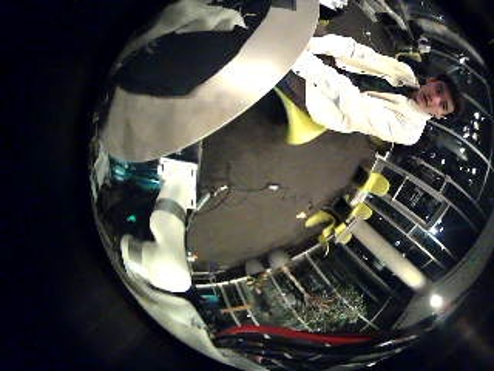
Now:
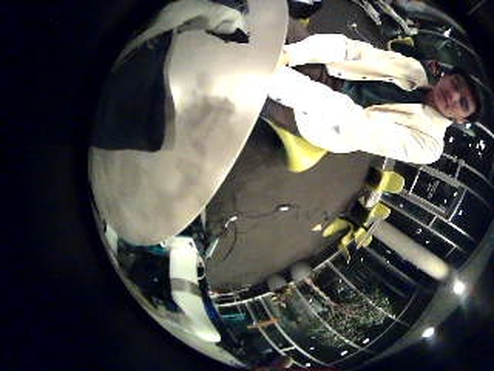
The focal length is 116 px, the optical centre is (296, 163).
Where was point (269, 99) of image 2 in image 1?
[291, 71]
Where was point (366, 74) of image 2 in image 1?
[365, 70]
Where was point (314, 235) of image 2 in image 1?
[297, 222]
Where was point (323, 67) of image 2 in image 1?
[333, 59]
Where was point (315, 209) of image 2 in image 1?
[302, 196]
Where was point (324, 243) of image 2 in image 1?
[305, 233]
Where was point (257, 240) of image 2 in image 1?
[242, 216]
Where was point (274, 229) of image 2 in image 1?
[260, 207]
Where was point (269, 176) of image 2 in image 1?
[265, 152]
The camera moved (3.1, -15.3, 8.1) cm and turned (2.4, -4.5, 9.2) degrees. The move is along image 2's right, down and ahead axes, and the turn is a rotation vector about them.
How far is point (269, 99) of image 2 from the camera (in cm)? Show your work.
In image 1: (291, 71)
Lens distortion: too large to triangulate
Estimated depth: about 32.5 cm
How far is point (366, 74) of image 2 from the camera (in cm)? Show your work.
In image 1: (365, 70)
Lens distortion: too large to triangulate
Estimated depth: about 32.8 cm
